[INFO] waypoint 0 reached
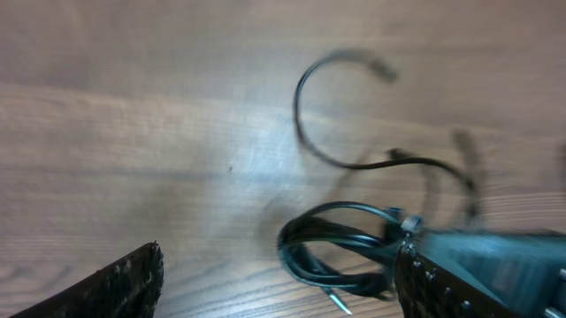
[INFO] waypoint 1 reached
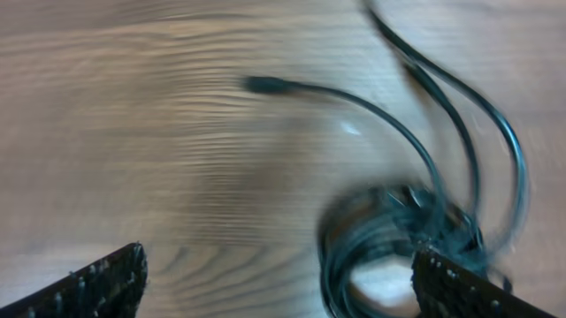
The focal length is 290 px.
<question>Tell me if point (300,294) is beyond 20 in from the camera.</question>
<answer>Nope.</answer>
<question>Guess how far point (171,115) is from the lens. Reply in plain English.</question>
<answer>It's roughly 8.1 in from the lens.</answer>
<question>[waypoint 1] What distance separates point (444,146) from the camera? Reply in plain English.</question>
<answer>Point (444,146) sits about 7.2 in away.</answer>
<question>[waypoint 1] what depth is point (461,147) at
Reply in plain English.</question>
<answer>It's roughly 7.2 in from the lens.</answer>
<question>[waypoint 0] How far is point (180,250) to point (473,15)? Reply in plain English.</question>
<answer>That's roughly 19.3 in.</answer>
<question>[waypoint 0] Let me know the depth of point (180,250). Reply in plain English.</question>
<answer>The depth is 11.4 in.</answer>
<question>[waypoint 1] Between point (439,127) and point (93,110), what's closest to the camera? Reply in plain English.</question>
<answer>That would be point (439,127).</answer>
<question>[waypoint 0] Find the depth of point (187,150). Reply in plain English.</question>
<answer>Depth: 11.7 in.</answer>
